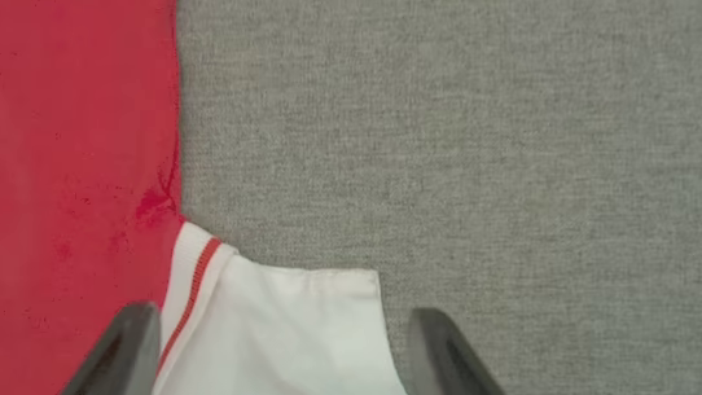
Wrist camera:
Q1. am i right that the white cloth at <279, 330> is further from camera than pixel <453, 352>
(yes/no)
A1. Yes

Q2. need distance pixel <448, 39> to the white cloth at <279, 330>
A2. 10.5 centimeters

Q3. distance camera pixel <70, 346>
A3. 19.3 centimeters

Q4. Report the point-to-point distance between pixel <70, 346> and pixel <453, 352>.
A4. 14.7 centimeters

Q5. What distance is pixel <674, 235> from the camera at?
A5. 19.6 centimeters

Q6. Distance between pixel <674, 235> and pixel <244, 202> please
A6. 12.7 centimeters

